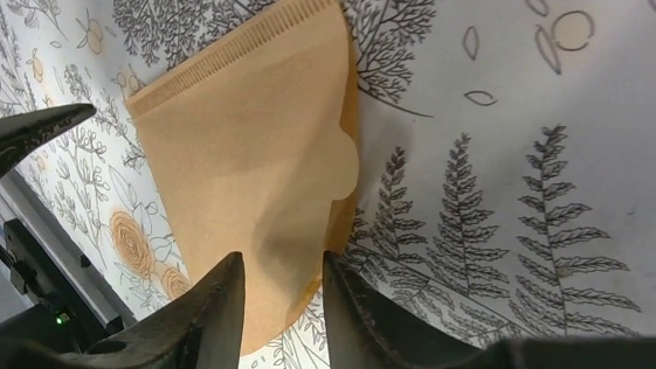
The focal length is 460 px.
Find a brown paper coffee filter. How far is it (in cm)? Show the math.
Pixel: (251, 157)
Endpoints: (225, 37), (316, 280)
Apparent size = √((316 − 225)² + (280 − 37)²) = 259 px
Physical size ≈ 8.6 cm
Distance from the camera = focal length × physical size ÷ apparent size = 460 × 8.6 ÷ 259 = 15.3 cm
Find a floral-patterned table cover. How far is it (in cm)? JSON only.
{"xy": [506, 34], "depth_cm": 9.6}
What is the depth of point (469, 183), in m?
0.112
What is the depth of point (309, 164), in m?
0.142
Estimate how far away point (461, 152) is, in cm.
11.1
